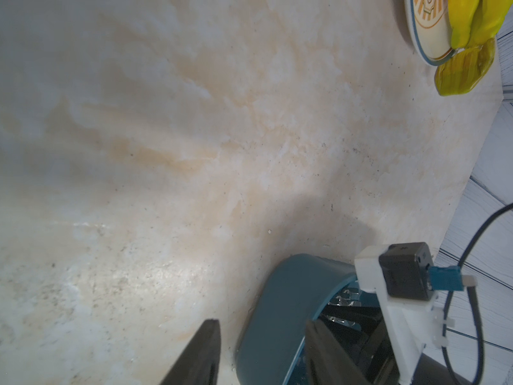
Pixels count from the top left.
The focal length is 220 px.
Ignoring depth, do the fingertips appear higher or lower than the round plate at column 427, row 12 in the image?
Lower.
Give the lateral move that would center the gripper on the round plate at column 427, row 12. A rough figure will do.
19 centimeters to the right.
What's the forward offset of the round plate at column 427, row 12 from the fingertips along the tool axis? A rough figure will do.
23 centimeters.
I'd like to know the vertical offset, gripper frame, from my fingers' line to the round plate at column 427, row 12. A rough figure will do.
15 centimeters up.
